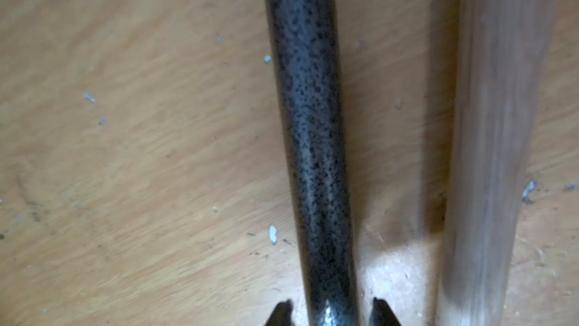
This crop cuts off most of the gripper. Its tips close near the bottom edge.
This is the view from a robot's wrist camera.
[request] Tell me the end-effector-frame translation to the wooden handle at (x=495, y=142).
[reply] right by 54 mm, then up by 59 mm, then forward by 14 mm
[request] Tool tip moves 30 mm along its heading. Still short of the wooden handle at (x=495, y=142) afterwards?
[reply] no
